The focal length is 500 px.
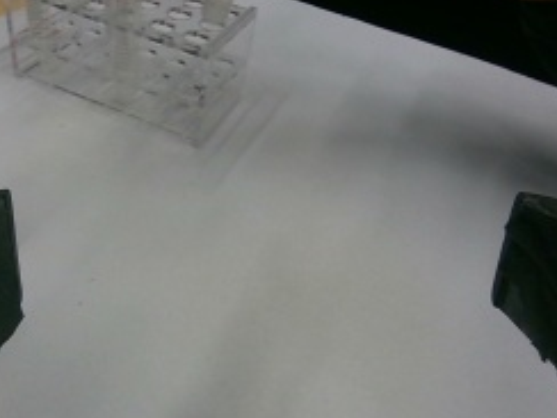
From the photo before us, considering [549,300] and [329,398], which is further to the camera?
[329,398]

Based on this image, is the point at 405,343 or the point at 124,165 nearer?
the point at 405,343

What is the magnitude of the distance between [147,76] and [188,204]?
9.1 centimetres

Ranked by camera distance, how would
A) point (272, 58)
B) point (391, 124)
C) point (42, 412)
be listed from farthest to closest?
point (272, 58)
point (391, 124)
point (42, 412)

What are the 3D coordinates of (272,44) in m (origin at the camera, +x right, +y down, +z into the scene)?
(-0.006, -0.155, 0.465)

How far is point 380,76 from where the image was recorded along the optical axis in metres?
0.463

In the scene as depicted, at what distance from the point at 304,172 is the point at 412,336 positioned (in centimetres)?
12.7

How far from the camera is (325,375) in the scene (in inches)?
9.40

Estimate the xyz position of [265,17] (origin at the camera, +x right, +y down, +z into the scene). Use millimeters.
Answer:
(-14, -197, 506)

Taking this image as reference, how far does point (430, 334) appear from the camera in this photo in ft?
0.889

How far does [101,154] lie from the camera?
1.012 ft

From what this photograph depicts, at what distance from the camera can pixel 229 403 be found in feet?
0.713

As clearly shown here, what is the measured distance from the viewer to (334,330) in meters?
0.258

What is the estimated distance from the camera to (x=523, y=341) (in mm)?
282

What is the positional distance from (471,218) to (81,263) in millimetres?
249

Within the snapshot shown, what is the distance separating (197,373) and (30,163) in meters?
0.168

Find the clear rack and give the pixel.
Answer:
[133, 49]

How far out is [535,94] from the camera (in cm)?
49.7
